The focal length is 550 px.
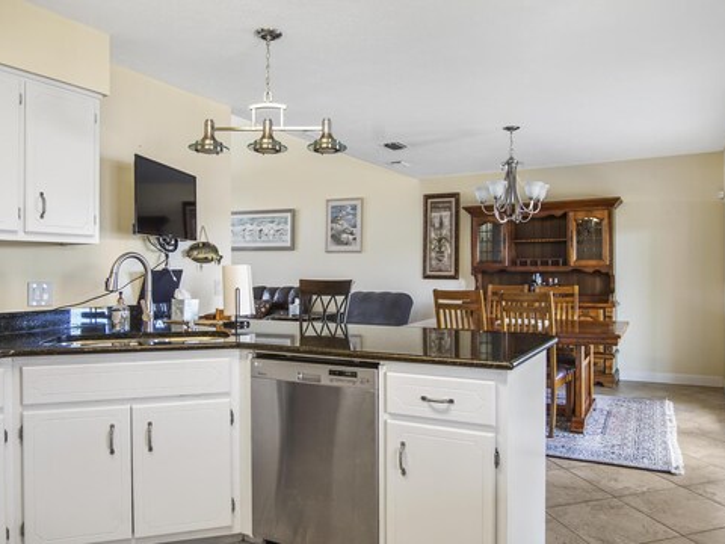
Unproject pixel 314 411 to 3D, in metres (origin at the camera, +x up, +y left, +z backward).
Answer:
(-0.55, 0.18, -2.18)

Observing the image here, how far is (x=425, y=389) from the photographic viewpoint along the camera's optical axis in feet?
6.39

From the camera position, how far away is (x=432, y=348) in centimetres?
211

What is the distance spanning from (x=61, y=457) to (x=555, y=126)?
4.13m

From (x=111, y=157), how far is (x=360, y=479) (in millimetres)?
2283

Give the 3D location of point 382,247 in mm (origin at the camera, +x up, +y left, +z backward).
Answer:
(329, -276, -7303)

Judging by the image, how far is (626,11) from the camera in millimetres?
2579

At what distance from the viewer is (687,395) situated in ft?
16.8

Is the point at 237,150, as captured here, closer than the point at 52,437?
No

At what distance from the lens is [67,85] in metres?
2.71

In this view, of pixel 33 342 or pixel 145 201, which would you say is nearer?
pixel 33 342

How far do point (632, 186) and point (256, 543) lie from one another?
532cm

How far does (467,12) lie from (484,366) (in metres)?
1.76

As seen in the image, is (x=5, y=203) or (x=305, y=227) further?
(x=305, y=227)

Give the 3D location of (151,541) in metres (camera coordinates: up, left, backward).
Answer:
(-1.11, 0.86, -2.31)

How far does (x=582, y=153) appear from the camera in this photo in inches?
220

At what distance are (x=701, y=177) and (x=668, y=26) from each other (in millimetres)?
3468

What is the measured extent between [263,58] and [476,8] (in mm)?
1285

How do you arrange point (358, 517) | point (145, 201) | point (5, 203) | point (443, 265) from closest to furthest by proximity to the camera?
point (358, 517) < point (5, 203) < point (145, 201) < point (443, 265)

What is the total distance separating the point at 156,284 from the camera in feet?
11.2

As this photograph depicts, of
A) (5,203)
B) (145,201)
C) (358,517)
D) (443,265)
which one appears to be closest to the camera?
(358,517)

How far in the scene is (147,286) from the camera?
2.88 meters

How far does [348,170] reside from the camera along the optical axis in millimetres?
7503
